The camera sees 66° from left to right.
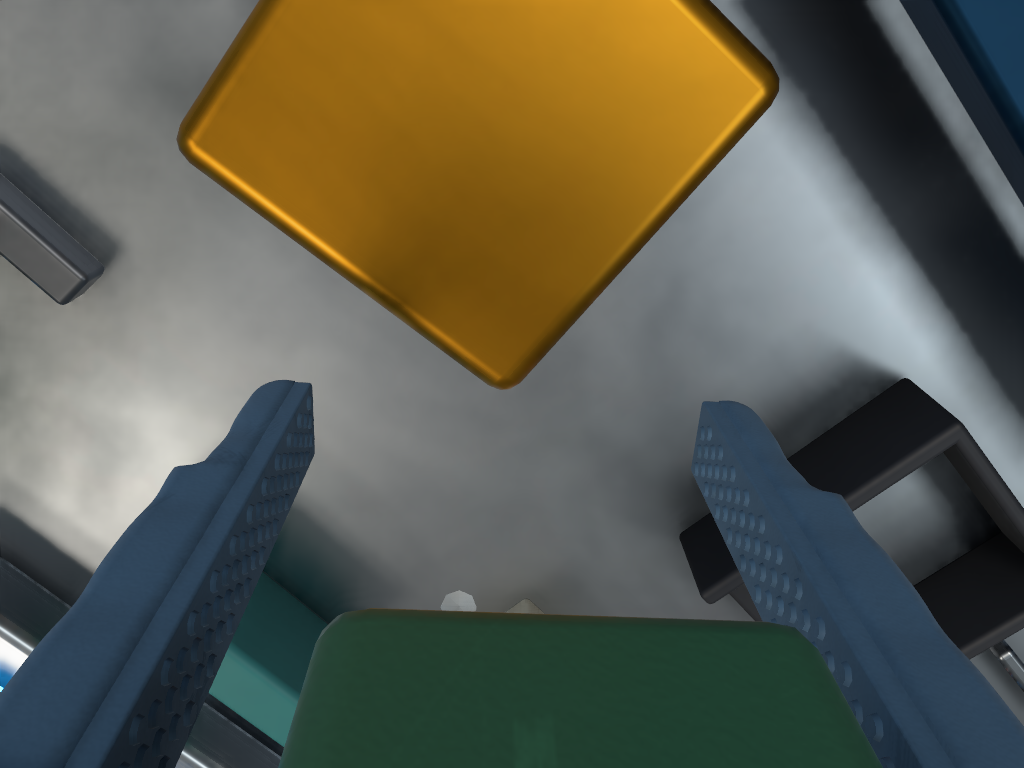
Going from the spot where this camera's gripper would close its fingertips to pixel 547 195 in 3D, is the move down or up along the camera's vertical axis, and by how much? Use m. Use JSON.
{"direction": "up", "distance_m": 0.048}

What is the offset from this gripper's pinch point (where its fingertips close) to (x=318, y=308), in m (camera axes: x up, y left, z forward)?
(0.032, 0.057, 0.070)

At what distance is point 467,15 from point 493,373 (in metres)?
0.073

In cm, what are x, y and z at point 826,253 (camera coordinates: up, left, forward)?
(3.9, -9.3, 23.5)

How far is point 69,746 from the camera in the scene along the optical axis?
76 mm

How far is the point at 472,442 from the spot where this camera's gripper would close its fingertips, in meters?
0.091

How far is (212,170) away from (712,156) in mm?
101

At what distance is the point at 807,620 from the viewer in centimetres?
10.9

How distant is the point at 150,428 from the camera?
0.253 meters

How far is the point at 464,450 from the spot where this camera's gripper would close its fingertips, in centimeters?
9.3

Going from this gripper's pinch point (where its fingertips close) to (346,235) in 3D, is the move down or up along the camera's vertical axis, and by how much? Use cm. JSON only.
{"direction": "up", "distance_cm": 4.0}

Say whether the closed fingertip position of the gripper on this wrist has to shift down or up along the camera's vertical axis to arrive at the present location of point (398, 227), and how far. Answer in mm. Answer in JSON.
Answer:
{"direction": "up", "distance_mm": 41}

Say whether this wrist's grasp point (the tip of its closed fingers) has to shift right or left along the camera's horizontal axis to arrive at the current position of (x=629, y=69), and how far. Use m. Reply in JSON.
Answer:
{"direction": "right", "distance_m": 0.024}

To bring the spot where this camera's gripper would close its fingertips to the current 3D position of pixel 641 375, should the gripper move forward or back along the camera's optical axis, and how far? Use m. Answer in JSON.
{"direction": "forward", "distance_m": 0.081}

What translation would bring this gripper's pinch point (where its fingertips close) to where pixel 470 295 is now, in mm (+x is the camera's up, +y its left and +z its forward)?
(28, 8, 2)

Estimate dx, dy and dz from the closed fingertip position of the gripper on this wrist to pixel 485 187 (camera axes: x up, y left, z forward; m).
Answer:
(0.049, 0.004, -0.007)

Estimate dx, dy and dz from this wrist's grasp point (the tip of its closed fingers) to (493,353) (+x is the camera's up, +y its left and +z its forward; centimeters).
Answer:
(1.6, 0.3, 0.7)

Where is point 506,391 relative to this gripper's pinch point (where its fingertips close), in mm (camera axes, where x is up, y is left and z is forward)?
(7, 1, 82)

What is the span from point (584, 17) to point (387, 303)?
69 millimetres

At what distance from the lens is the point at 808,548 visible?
0.383 ft
